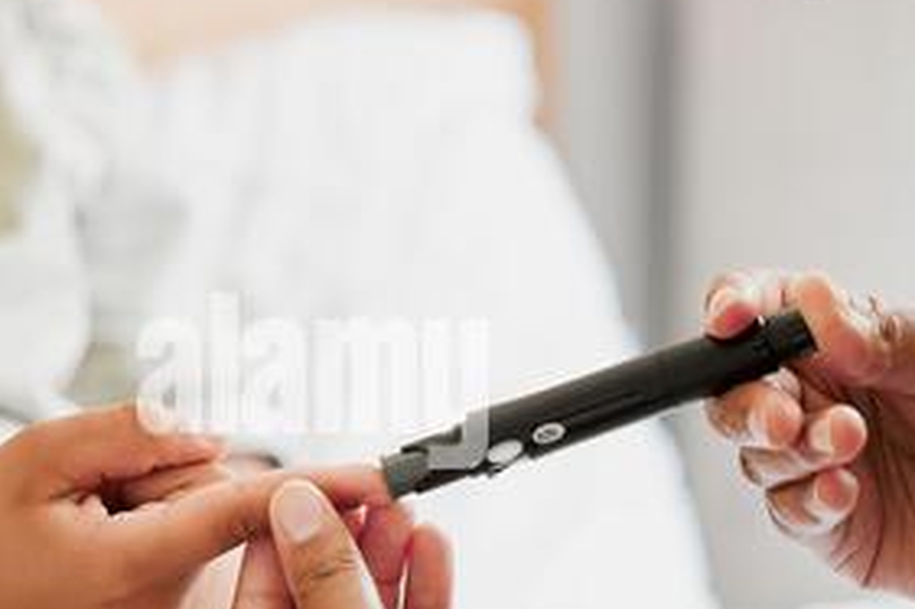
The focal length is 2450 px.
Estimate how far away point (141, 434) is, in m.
0.626
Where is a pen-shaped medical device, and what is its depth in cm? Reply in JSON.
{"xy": [597, 405], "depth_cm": 60.9}
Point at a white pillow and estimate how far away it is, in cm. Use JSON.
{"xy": [437, 242], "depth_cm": 99.9}
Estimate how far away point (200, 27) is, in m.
1.289
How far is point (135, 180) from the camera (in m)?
0.948
